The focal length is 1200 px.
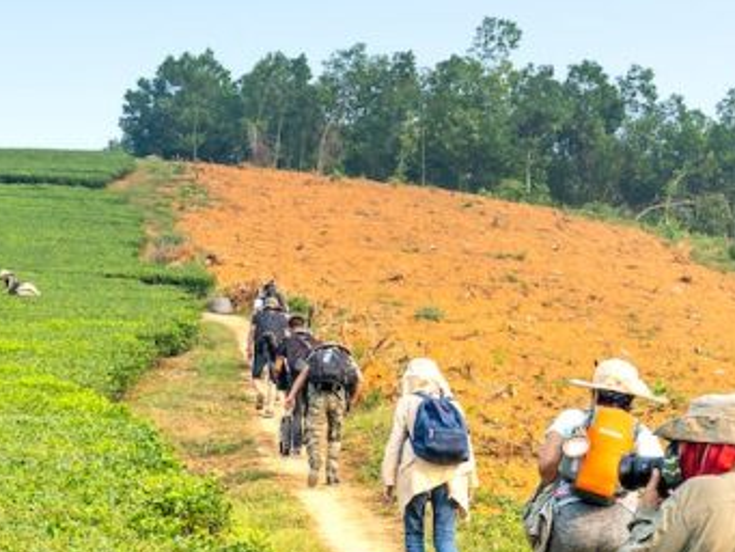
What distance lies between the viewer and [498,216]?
61.1m

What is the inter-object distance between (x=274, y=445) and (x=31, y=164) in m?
57.4

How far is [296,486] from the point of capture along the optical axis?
48.2ft

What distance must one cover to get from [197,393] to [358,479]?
22.8 ft

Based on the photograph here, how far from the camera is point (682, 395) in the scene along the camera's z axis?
23.6 metres

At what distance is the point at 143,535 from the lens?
10.1 m

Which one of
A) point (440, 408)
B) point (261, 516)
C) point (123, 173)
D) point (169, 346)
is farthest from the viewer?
point (123, 173)

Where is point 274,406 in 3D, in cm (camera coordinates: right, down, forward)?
(-159, 223, 2030)

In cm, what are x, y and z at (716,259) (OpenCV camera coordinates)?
(1637, -68, 5818)

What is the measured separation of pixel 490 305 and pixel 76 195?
31.2 m

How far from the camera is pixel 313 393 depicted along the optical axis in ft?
47.6

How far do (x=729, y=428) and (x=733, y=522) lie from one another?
41 centimetres

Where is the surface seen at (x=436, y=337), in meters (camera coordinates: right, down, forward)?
(1.59, 1.45, 28.18)

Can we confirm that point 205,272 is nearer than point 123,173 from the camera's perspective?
Yes

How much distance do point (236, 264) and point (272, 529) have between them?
29237 millimetres

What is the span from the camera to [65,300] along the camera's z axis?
1230 inches

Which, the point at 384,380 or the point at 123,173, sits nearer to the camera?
the point at 384,380

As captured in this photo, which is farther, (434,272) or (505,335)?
(434,272)

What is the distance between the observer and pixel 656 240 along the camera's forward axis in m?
61.9

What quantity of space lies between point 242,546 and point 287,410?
22.1 ft

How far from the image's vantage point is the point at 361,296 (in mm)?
35675

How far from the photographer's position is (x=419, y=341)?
27265 millimetres

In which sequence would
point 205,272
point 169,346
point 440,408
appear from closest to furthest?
point 440,408
point 169,346
point 205,272
